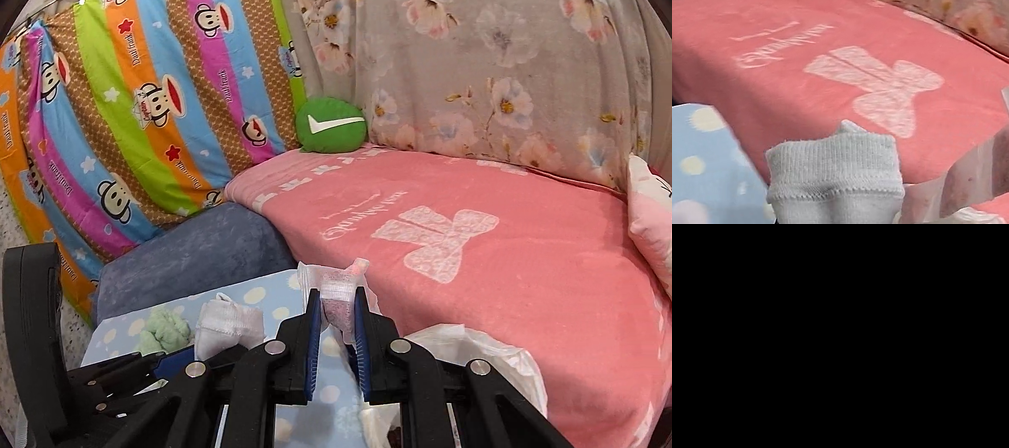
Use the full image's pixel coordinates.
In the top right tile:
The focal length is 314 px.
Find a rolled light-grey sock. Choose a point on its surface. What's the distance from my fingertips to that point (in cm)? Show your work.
Where the fingertips would meet: at (828, 223), depth ≈ 13.1 cm
Rolled light-grey sock: at (835, 204), depth ≈ 9.8 cm
Ahead = object depth − fingertip depth = 9.8 − 13.1 = -3.3 cm
Right of the fingertips ≈ 0.2 cm
Down from the fingertips ≈ -1.5 cm
Distance = √(ahead² + right² + down²) = √((-3.3)² + 0.2² + (-1.5)²) = 3.6 cm
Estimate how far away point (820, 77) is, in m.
0.51
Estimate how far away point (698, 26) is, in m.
0.57
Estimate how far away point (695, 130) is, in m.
0.43
